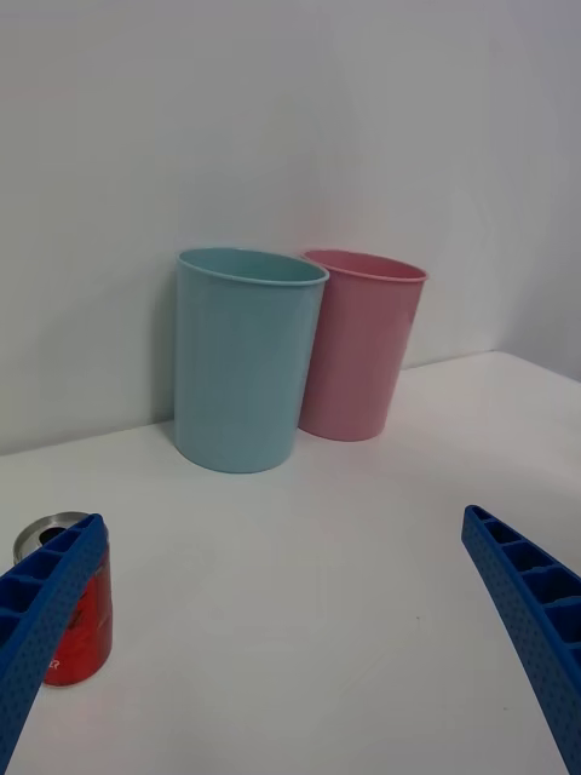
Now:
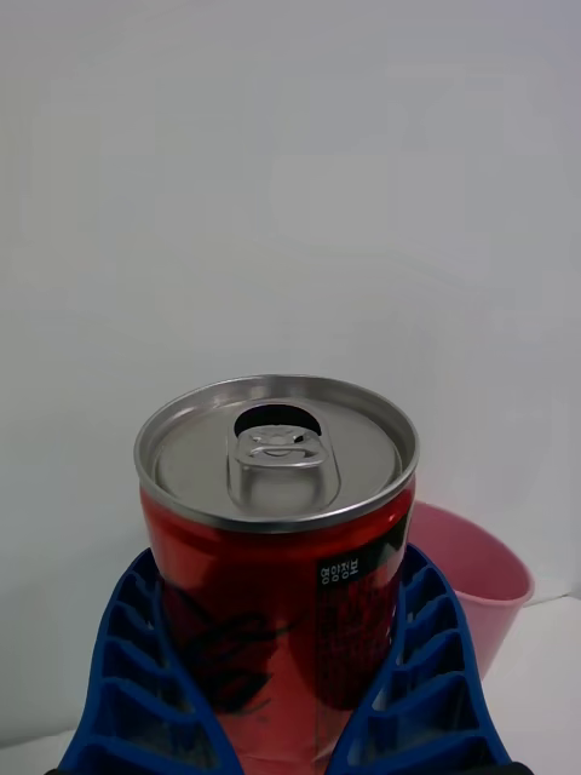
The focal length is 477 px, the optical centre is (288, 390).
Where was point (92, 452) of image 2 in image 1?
[92, 209]
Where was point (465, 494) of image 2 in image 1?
[387, 250]
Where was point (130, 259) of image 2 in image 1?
[84, 41]
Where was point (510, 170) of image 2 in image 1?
out of view
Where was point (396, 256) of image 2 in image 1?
[292, 28]
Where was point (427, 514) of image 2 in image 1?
[356, 260]
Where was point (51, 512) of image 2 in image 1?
[73, 259]
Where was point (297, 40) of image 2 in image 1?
out of view
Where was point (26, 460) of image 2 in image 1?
[47, 216]
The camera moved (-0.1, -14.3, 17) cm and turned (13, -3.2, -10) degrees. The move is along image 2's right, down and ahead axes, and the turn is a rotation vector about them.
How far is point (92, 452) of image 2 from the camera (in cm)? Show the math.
Same point in image 1: (92, 209)
Lens distortion: small
Corrected for the turn = (92, 209) rotated by (-13, 3.2, 10) degrees = (156, 301)
Disparity in y = 301 - 452 = -151 px
Pixels from centre = 301 - 390 = -89 px
Depth = (focal length · move down - pixels from centre · move ahead) / disparity = (477 · (-14.3) - (-89) · 17) / (-151) = (-6821.1 - (-1513)) / (-151) = -5308.1 / (-151) = 35.2 cm
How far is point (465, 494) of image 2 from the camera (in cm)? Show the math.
Same point in image 1: (387, 250)
Lens distortion: small
Corrected for the turn = (387, 250) rotated by (-13, 3.2, 10) degrees = (424, 381)
Disparity in y = 381 - 494 = -113 px
Pixels from centre = 381 - 390 = -9 px
Depth = (focal length · move down - pixels from centre · move ahead) / disparity = (477 · (-14.3) - (-9) · 17) / (-113) = (-6821.1 - (-153)) / (-113) = -6668.1 / (-113) = 59.0 cm
